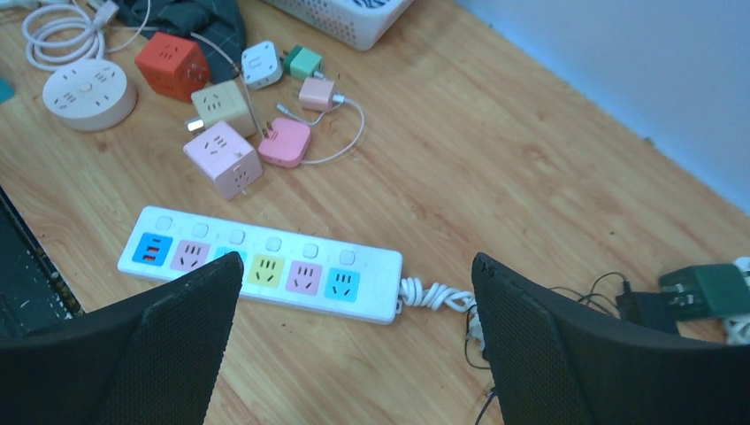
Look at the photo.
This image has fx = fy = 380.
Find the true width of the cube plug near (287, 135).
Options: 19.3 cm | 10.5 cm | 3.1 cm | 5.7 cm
5.7 cm
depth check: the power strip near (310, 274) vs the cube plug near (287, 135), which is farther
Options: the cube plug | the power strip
the cube plug
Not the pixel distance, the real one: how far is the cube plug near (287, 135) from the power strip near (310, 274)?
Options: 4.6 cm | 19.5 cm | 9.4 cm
19.5 cm
